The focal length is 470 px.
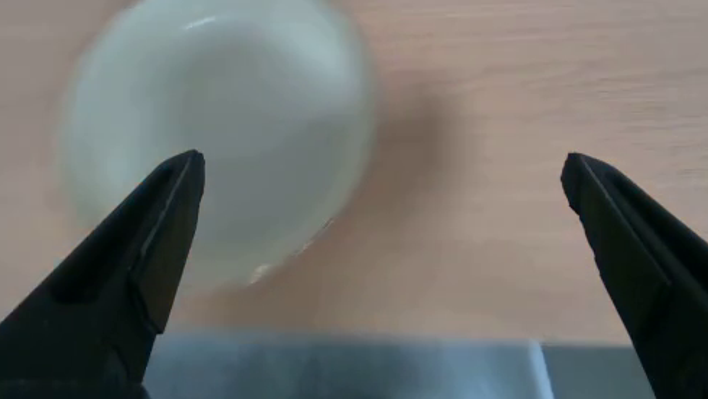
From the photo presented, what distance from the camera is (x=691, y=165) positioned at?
200mm

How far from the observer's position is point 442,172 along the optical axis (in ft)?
0.704

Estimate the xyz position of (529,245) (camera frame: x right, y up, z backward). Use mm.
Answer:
(76, -19, -205)

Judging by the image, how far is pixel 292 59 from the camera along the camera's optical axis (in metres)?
0.233

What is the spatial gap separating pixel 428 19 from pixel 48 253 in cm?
22.5

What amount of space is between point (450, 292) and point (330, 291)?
53 mm

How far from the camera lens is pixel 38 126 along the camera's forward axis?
0.256m

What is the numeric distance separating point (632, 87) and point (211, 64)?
201 millimetres

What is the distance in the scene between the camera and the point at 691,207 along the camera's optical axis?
7.77 inches

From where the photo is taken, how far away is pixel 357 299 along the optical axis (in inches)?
8.37

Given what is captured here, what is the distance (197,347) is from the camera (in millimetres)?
227

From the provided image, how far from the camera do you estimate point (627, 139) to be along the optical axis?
205 millimetres

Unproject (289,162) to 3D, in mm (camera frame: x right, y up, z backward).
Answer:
(-30, 18, -223)

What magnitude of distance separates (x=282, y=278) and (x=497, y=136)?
0.117 meters

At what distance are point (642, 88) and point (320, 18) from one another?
149 mm

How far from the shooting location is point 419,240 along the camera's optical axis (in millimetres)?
212

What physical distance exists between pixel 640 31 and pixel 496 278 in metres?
0.130

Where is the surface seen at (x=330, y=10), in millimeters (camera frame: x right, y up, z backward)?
(-11, 89, -219)
